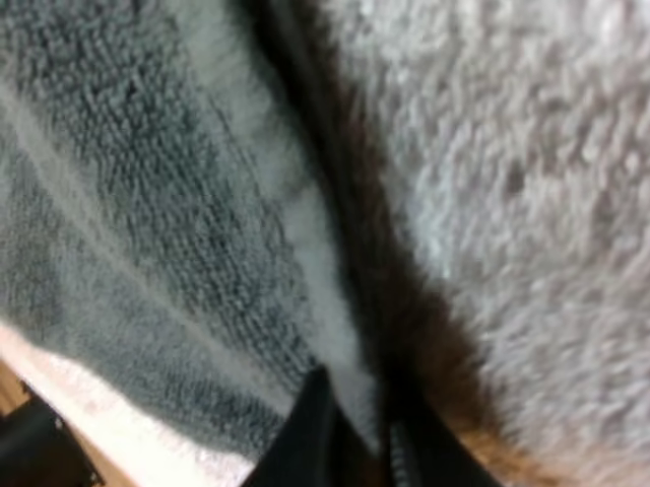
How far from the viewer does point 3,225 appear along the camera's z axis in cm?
18.2
